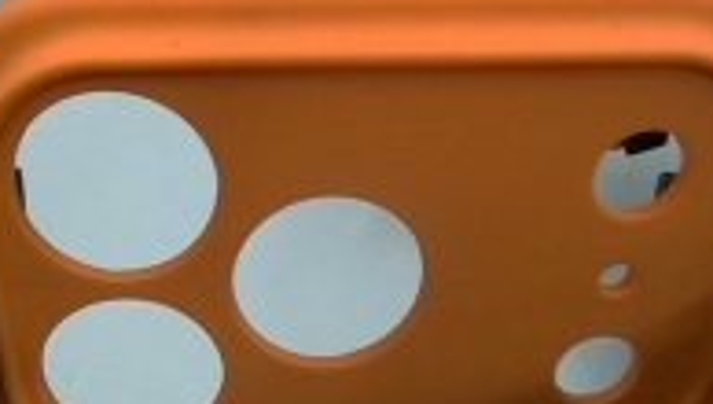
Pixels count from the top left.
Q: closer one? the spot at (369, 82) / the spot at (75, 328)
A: spot at (369, 82)
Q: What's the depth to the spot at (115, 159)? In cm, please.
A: 35.1
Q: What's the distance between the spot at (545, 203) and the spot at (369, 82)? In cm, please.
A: 1.7
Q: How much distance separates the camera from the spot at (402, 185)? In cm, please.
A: 6.1
